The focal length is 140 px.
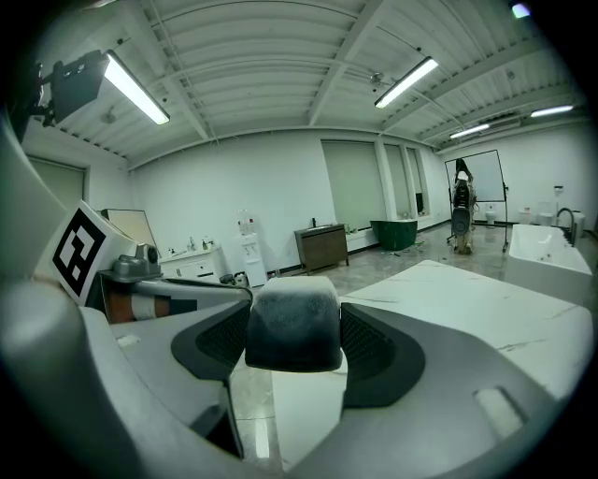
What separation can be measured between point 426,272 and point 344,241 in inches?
74.58

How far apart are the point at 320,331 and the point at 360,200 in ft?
11.014

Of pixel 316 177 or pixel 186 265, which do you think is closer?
pixel 186 265

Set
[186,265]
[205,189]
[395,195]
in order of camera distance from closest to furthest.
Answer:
[186,265], [205,189], [395,195]

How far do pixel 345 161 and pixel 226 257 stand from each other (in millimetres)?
3156

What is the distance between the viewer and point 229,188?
7.545 feet

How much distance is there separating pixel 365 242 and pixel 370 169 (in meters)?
1.764

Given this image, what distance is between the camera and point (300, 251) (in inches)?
94.22

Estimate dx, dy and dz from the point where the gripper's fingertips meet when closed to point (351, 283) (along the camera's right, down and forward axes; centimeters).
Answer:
(75.6, 59.0, 171.3)

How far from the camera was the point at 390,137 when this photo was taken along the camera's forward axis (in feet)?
9.517

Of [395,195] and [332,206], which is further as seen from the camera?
[395,195]

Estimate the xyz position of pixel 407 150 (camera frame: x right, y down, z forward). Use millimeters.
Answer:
(3273, -2545, 3171)

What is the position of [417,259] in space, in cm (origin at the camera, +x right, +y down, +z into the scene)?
(200.1, 39.1, 193.2)

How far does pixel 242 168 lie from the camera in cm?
231.2

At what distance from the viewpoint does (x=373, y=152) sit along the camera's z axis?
2.993 meters

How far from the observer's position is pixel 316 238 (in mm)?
2188

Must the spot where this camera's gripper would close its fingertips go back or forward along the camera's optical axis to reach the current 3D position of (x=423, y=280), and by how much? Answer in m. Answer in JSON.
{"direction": "forward", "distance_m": 0.280}

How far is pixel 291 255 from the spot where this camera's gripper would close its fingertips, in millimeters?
2528

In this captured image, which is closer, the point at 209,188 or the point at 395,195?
the point at 209,188

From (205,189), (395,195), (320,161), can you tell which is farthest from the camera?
(395,195)

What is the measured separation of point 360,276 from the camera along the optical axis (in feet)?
6.343

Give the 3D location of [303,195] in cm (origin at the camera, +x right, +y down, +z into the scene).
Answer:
(11.1, -76.3, 256.3)

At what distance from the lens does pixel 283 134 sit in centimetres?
239.0

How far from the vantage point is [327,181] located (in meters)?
2.634

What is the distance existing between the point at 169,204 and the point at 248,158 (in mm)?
1722

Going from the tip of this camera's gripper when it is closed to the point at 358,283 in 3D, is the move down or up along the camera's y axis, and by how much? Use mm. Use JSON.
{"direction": "down", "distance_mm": 586}

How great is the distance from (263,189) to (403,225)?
271.2cm
